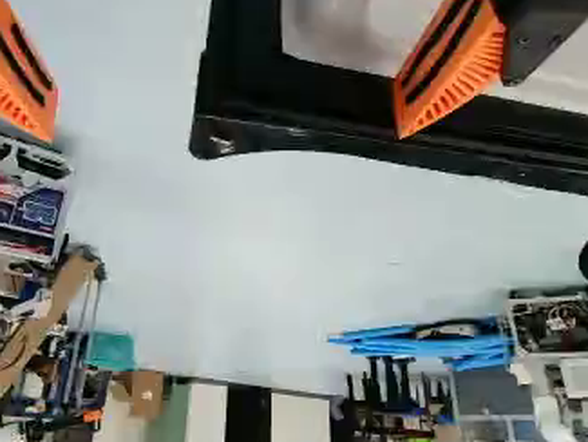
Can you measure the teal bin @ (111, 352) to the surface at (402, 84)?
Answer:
4.74m
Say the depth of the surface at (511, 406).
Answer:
3.74m
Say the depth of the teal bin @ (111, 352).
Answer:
4.26m
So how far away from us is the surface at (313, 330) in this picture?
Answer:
4.00m
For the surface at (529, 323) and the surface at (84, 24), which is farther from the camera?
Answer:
the surface at (529, 323)
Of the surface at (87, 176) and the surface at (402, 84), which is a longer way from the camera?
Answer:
the surface at (87, 176)
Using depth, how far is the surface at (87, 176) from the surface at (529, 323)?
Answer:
2.75m
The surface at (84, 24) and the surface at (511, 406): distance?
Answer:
4.04m
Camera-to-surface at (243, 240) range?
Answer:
2.27m
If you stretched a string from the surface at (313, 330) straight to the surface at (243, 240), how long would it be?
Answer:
2.00m
